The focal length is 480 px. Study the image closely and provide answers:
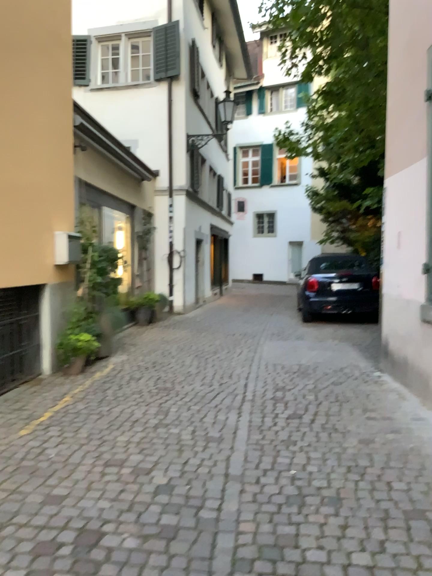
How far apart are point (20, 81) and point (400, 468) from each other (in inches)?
171

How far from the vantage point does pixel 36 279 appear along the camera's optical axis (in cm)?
468

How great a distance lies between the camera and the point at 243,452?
3.18m

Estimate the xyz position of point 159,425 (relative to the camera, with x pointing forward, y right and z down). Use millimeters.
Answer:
(3646, -419, 1086)

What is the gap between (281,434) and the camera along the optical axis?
138 inches

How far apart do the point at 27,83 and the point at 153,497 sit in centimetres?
379

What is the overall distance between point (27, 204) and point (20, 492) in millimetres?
2751

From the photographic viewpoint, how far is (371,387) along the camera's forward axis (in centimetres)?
463

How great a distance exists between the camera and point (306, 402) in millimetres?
4215

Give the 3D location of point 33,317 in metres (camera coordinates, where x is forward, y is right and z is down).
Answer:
(4.77, -1.80, 0.35)

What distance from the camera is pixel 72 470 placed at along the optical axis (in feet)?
9.41

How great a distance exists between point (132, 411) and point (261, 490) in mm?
1587

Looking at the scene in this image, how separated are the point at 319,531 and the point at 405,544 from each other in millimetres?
375

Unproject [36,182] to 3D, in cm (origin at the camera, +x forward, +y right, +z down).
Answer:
(466, -173, -96)

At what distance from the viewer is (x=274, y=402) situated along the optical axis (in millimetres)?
4238

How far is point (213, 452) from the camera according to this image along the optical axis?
317 centimetres

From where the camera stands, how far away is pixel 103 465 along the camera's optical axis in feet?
9.63
